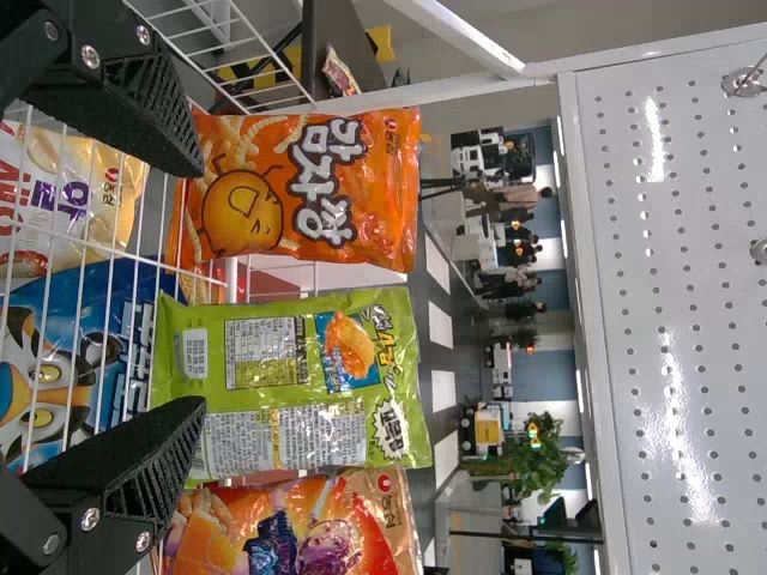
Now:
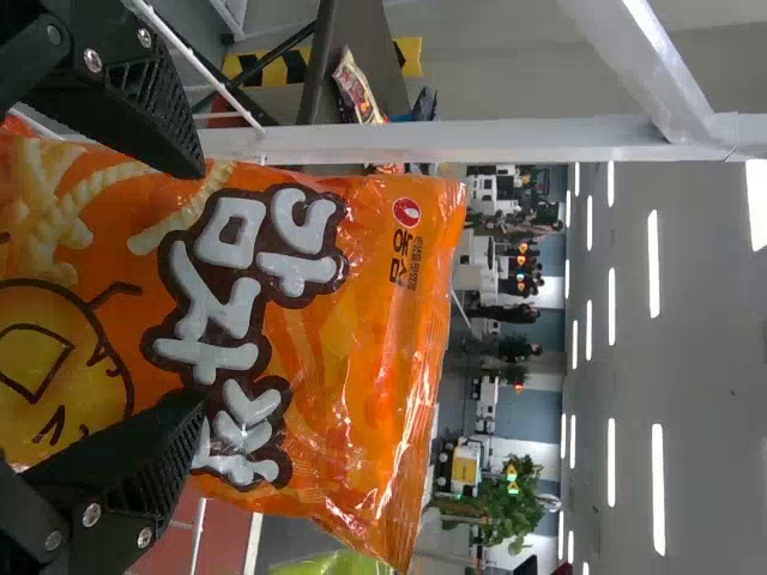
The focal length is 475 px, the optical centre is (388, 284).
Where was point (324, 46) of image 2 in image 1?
[312, 48]
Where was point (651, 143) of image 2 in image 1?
[499, 82]
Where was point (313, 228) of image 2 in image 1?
[349, 133]
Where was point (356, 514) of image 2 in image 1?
[385, 247]
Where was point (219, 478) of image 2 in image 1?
[326, 242]
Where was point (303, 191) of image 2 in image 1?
[342, 119]
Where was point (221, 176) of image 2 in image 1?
[304, 119]
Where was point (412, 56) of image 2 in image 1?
[384, 43]
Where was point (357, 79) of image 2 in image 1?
[342, 70]
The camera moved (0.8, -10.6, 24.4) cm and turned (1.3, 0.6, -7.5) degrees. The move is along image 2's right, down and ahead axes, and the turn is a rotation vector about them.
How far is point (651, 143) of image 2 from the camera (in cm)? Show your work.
Match in image 1: (499, 82)
Lens distortion: small
Corrected for the turn = (499, 82) rotated by (-1.3, -0.6, 7.5) degrees = (517, 111)
Disparity in x = 517 - 651 = -134 px
Pixels from centre = 517 - 388 = 129 px
Depth = (focal length · move right - pixels from centre · move ahead) / disparity = (475 · 0.8 - 129 · 24.4) / (-134) = (380 - 3147.6) / (-134) = -2767.6 / (-134) = 20.7 cm
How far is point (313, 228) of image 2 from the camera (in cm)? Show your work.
Match in image 1: (349, 133)
Lens distortion: small
Corrected for the turn = (349, 133) rotated by (-1.3, -0.6, 7.5) degrees = (364, 141)
Disparity in y = 141 - 228 = -87 px
Pixels from centre = 141 - 284 = -143 px
Depth = (focal length · move down - pixels from centre · move ahead) / disparity = (475 · (-10.6) - (-143) · 24.4) / (-87) = (-5035 - (-3489.2)) / (-87) = -1545.8 / (-87) = 17.8 cm
